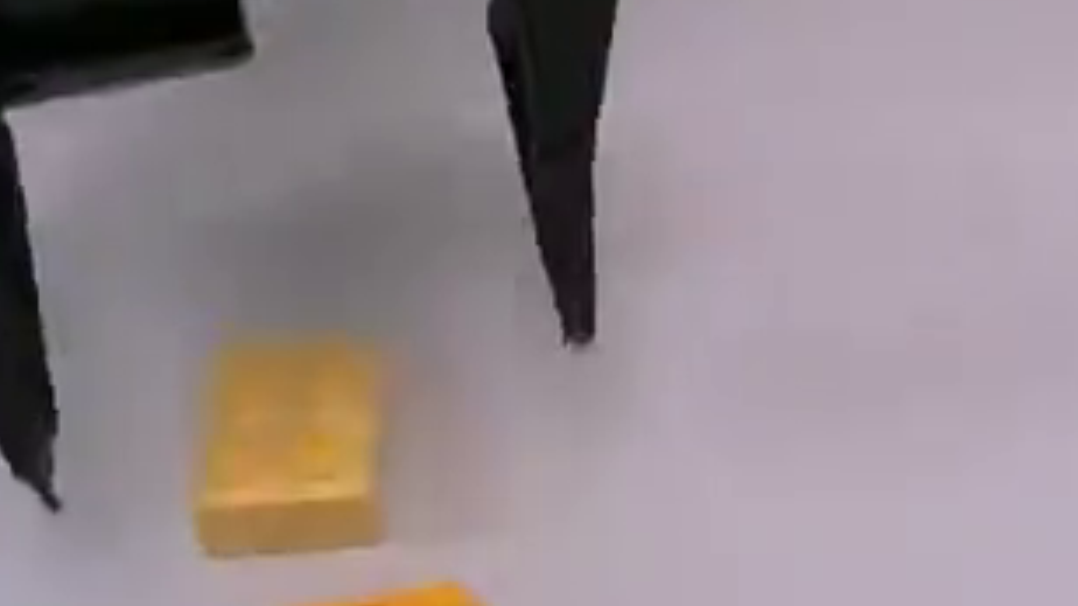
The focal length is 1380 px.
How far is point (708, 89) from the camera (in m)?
0.36
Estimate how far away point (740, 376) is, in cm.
29.5
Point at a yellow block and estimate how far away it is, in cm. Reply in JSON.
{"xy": [288, 481], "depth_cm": 25.5}
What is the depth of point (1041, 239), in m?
0.33
